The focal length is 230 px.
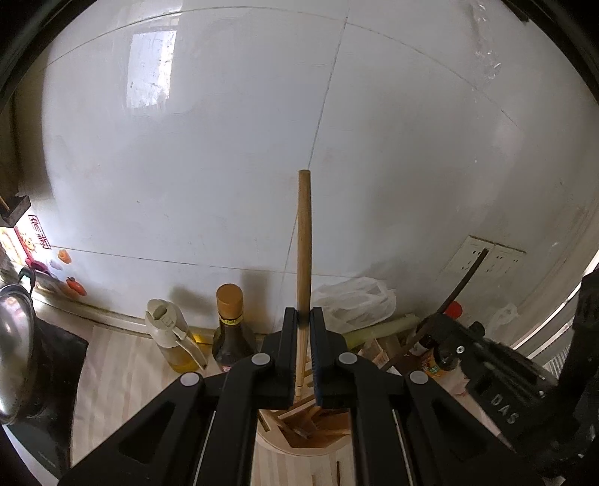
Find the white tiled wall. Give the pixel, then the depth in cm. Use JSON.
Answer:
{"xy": [188, 169], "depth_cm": 18.2}

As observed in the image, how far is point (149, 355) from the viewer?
1.090 ft

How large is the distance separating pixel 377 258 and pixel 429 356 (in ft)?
0.726

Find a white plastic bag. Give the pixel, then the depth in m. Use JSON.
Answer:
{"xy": [355, 298], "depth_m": 0.293}

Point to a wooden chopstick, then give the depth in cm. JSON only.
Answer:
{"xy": [303, 238], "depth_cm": 10.5}

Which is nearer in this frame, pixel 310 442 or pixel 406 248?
pixel 310 442

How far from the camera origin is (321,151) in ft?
0.610

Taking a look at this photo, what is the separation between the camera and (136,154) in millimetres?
160

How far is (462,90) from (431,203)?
14.0 centimetres

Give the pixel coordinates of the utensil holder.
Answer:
(299, 445)

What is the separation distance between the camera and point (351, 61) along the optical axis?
0.427 feet

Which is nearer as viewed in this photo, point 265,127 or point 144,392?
point 265,127

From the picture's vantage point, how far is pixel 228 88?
138 mm

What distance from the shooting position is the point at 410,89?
14.5 cm

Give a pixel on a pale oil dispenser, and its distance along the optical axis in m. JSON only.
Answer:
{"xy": [170, 336], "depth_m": 0.255}

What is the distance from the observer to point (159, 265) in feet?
0.856

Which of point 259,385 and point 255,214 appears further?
point 255,214

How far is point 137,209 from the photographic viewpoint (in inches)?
7.87

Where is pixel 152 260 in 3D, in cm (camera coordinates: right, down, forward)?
(-20.1, 1.4, 25.3)

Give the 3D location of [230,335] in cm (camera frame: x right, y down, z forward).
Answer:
(-9.6, 11.5, 27.6)

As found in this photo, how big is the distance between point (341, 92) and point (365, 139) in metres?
0.049

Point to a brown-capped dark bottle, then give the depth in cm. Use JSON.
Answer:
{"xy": [229, 328], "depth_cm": 26.5}

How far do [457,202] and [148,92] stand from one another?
35.1 cm
